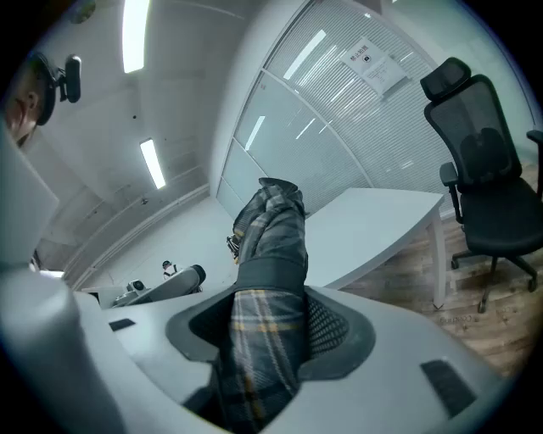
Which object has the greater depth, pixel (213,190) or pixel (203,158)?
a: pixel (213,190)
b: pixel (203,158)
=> a: pixel (213,190)
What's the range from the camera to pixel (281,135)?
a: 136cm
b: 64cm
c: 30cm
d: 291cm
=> a: 136cm
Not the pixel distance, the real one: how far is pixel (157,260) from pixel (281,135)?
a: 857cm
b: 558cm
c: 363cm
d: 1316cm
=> c: 363cm
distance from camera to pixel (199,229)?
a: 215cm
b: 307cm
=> b: 307cm
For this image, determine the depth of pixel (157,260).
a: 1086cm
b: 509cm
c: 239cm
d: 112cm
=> c: 239cm
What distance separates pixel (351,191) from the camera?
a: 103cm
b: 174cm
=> a: 103cm
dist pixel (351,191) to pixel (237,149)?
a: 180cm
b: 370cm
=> a: 180cm
